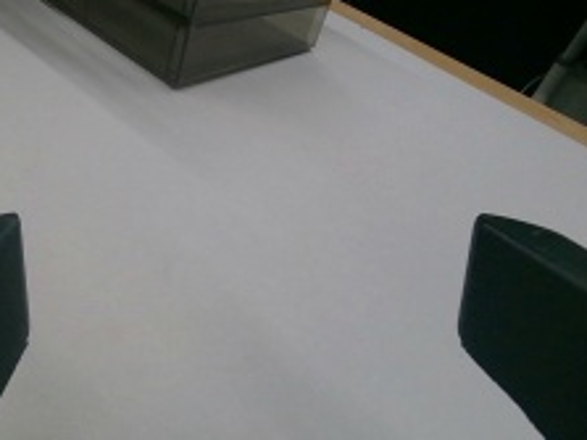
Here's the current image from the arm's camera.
Which is further off, the spot at pixel (414, 106) or the spot at pixel (138, 364)?
Seen from the camera, of the spot at pixel (414, 106) and the spot at pixel (138, 364) the further one is the spot at pixel (414, 106).
Please report the distance between the lens and the spot at pixel (317, 72). Give it in metres.
In camera coordinates, the spot at pixel (317, 72) has a depth of 0.371 m.
Given the spot at pixel (67, 328) and the spot at pixel (319, 314), return the one farther from the camera.
In this photo, of the spot at pixel (67, 328) and the spot at pixel (319, 314), the more distant one is the spot at pixel (319, 314).
Give me the range from the camera to the spot at pixel (56, 54). Give it in metres.
Relative to the camera, the spot at pixel (56, 54) sits at a depth of 0.285 m.
How far does the spot at pixel (309, 201) lie from the point of view of this shot? Give it in metres.
In this image, the depth of the spot at pixel (309, 201) is roughly 0.258 m.
What is the distance between the spot at pixel (138, 364) and the spot at pixel (319, 314), measured point to point? Give it in metres.
The vector from the spot at pixel (138, 364) to the spot at pixel (319, 314) has a length of 0.069 m.
